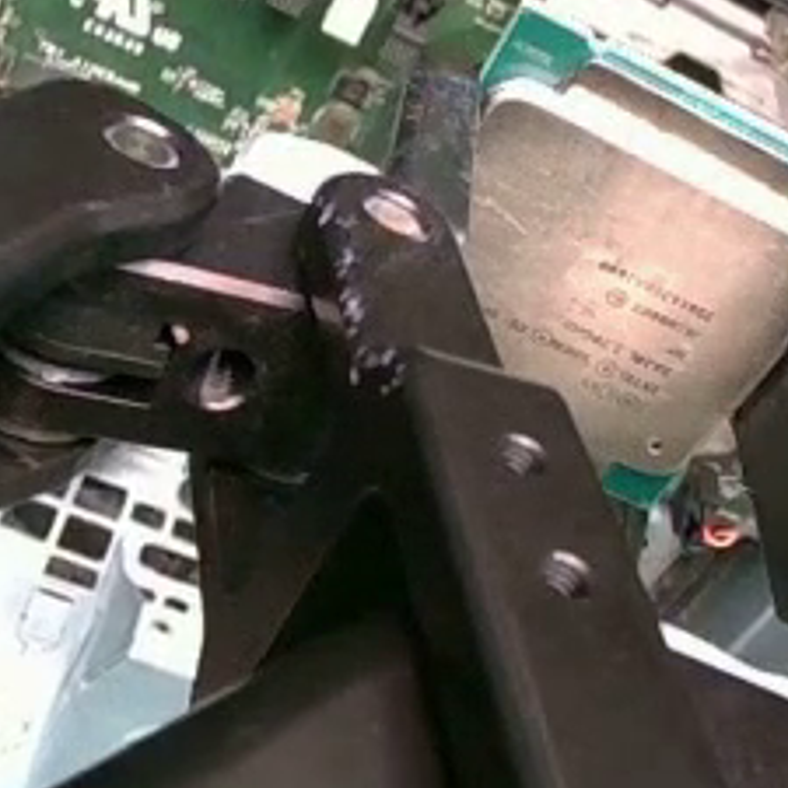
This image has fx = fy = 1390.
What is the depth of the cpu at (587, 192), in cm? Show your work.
Physical size ~ 4.2 cm
Opposite edges: (485, 103), (774, 357)
Size in pixels = sqrt((774 - 485)**2 + (357 - 103)**2) = 385 px
Distance = focal length * physical size / size in pixels = 1390 * 4.2 / 385 = 15.2 cm
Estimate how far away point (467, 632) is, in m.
0.075
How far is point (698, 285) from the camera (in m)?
0.149
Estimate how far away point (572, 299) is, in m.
0.151
